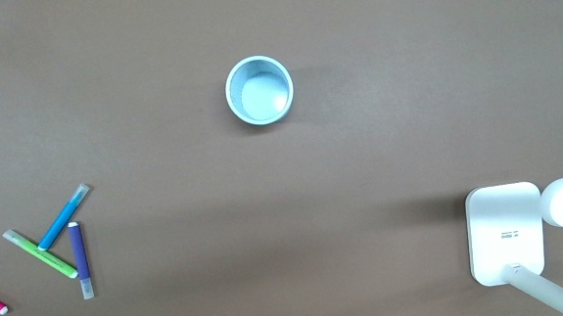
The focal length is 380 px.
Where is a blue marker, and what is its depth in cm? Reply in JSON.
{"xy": [73, 228], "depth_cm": 61.8}
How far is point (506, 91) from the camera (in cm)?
60.5
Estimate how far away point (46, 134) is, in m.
0.61
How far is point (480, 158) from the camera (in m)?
0.62
